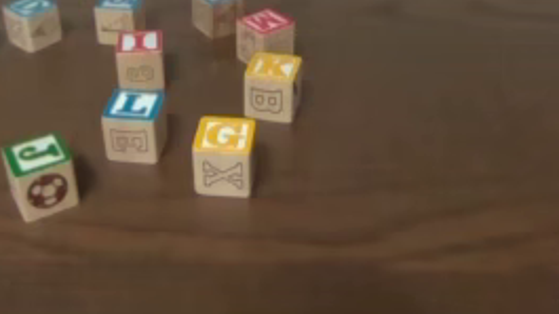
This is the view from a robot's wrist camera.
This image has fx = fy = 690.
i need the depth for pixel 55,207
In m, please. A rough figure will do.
The estimated depth of pixel 55,207 from the camera is 0.35 m.
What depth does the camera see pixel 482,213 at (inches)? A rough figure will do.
Pixel 482,213 lies at roughly 14 in from the camera.
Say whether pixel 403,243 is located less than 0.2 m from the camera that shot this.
No
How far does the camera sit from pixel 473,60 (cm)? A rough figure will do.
The estimated depth of pixel 473,60 from the camera is 48 cm.
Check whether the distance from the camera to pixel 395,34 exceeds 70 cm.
No
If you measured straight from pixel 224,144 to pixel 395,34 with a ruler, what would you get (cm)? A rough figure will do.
A straight line from pixel 224,144 to pixel 395,34 would be 21 cm long.
